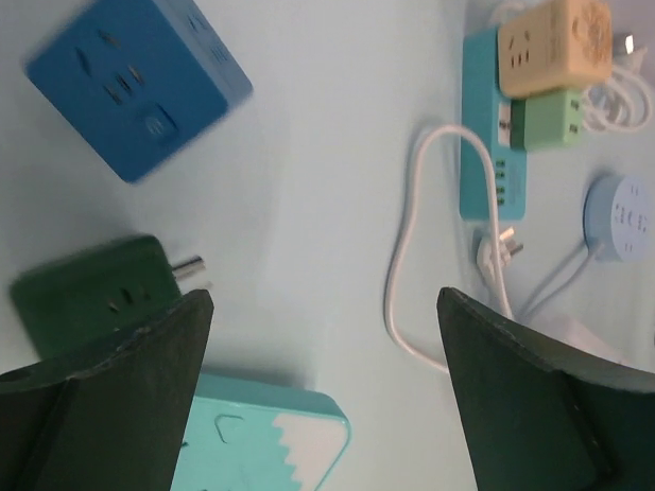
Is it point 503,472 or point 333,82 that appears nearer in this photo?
point 503,472

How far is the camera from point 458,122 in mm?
348

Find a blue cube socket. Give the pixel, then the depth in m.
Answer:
(135, 82), 0.157 m

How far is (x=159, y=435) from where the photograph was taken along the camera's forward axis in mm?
106

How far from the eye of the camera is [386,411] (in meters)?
0.313

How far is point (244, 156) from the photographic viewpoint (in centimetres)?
24.7

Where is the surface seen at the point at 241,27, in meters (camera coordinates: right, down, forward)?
(-0.051, -0.129, 0.244)

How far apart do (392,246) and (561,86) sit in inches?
6.61

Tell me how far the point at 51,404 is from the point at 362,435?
270 millimetres

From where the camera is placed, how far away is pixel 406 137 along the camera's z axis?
317 mm

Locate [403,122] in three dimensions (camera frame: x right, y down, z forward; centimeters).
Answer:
(5.8, -9.4, 31.6)

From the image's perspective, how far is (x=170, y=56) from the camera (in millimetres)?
153

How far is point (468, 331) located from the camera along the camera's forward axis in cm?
11.8

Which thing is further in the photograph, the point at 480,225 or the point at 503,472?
the point at 480,225

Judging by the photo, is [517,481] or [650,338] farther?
[650,338]

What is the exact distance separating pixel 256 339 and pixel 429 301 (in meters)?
0.148

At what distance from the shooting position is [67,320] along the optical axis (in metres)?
0.156

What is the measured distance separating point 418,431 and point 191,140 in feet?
0.930

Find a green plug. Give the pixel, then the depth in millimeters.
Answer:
[86, 295], 159 millimeters
